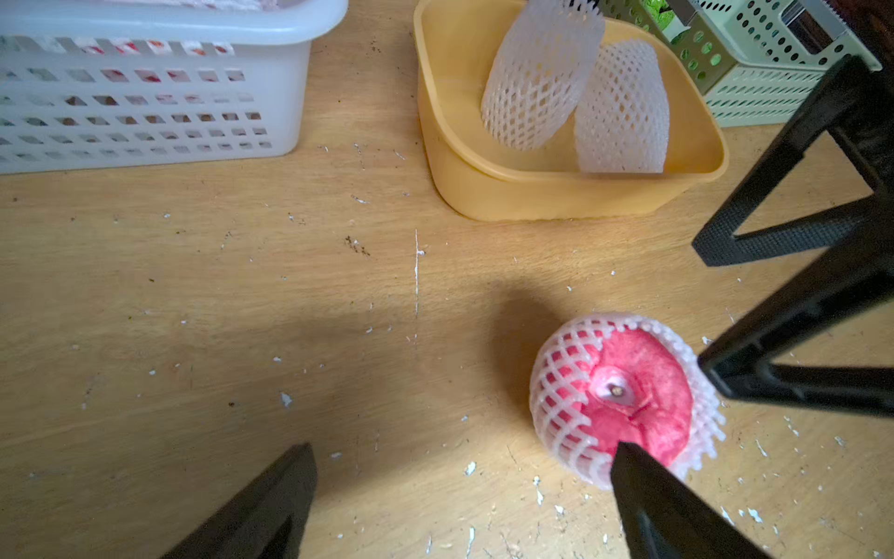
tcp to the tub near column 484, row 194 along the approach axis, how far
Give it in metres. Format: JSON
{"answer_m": 0.141}
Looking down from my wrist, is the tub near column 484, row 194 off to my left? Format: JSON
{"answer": false}
